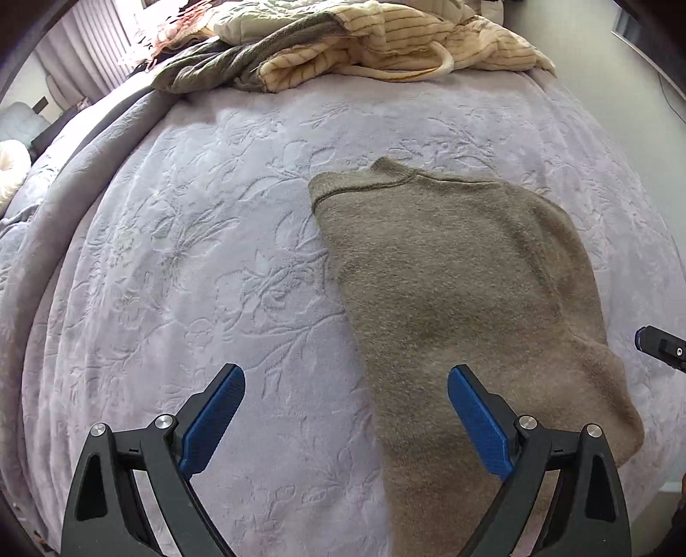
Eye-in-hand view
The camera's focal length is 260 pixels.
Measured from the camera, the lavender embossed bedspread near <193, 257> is 207 millimetres away.
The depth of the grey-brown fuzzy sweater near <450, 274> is 160 millimetres.
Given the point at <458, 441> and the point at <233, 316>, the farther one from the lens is the point at <233, 316>.
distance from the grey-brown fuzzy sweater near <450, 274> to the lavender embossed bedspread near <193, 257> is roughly 210 millimetres
